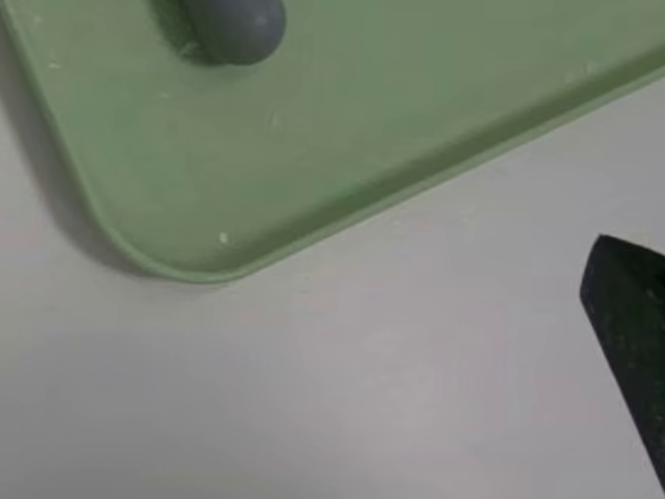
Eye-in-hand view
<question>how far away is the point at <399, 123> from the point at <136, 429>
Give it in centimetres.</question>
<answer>Around 11.9 centimetres.</answer>
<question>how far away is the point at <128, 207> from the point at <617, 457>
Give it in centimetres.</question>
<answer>Around 17.9 centimetres.</answer>
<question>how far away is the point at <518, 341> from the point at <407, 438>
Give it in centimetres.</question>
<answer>Around 4.8 centimetres.</answer>
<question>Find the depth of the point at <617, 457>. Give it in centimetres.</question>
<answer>33.4 centimetres from the camera.</answer>
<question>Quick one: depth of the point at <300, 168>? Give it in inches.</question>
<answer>11.3 inches or so.</answer>
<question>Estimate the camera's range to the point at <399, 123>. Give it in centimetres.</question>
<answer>Maybe 30.2 centimetres.</answer>
